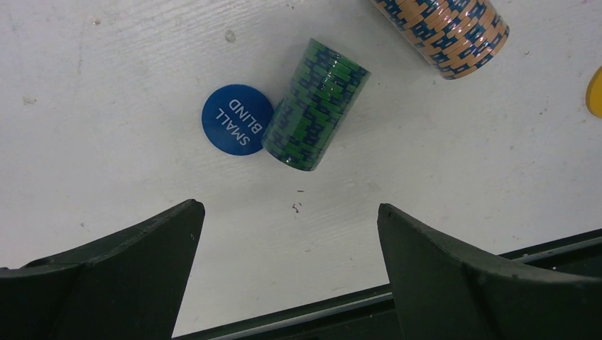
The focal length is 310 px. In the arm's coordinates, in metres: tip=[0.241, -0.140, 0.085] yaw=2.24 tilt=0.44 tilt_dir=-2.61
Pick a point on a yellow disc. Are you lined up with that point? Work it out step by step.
Yellow disc: pixel (594, 88)
Going straight down, the gripper lands at: (286, 150)
Error right in the image ≈ 0.209 m
Error up in the image ≈ 0.042 m
Image right, in the arm's axes = (cos(yaw), sin(yaw)) = (cos(2.24), sin(2.24)) = (-0.620, 0.784)
Image up, in the arm's axes = (-sin(yaw), cos(yaw)) = (-0.784, -0.620)
Move = error right * image right + error up * image up = 0.209 * (-0.620, 0.784) + 0.042 * (-0.784, -0.620) = (-0.163, 0.138) m
New position = tip + move = (0.241, -0.140) + (-0.163, 0.138) = (0.078, -0.002) m
Length of the move = sqrt((-0.163)^2 + 0.138^2) = 0.214 m
Lined up (within 0.02 m)? 0.214 >= 0.02, so no
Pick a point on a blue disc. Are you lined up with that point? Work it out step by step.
Blue disc: pixel (237, 113)
Going straight down, the gripper lands at: (286, 150)
Error right in the image ≈ -0.032 m
Error up in the image ≈ 0.028 m
Image right, in the arm's axes = (cos(yaw), sin(yaw)) = (cos(2.24), sin(2.24)) = (-0.620, 0.784)
Image up, in the arm's axes = (-sin(yaw), cos(yaw)) = (-0.784, -0.620)
Move = error right * image right + error up * image up = -0.032 * (-0.620, 0.784) + 0.028 * (-0.784, -0.620) = (-0.002, -0.042) m
New position = tip + move = (0.241, -0.140) + (-0.002, -0.042) = (0.239, -0.182) m
Length of the move = sqrt((-0.002)^2 + (-0.042)^2) = 0.042 m
Lined up (within 0.02 m)? 0.042 >= 0.02, so no
